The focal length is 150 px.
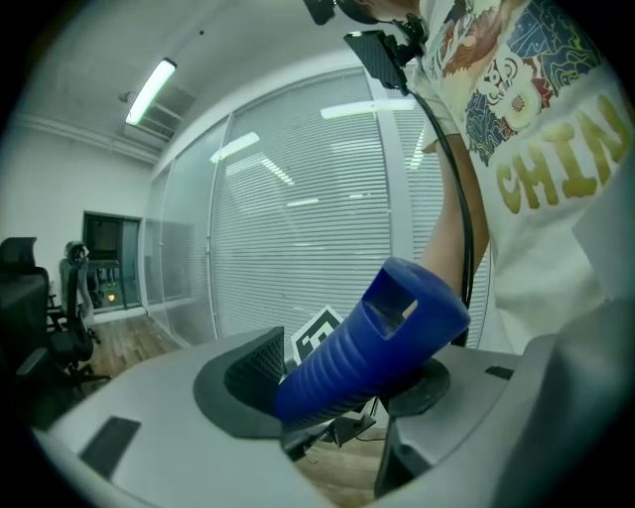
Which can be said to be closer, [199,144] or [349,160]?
[349,160]

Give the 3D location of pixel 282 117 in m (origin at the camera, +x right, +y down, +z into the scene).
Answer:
(-0.284, -0.954, 0.806)

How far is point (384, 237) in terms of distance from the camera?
2.075 feet

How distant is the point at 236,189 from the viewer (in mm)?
895

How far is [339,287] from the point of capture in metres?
0.69

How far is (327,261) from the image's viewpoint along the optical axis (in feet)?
2.32

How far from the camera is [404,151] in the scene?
59.5 cm

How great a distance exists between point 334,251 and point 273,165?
65.2 cm

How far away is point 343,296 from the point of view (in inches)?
26.88

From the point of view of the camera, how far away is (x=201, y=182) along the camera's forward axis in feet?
3.40

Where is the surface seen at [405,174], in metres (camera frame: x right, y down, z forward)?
(0.382, -0.374, 0.597)

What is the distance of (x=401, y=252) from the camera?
0.61 m

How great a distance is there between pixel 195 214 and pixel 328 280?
126.4 cm

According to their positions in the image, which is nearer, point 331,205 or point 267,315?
point 331,205

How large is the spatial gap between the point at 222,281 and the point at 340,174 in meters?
1.02

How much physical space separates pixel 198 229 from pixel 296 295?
3.326ft
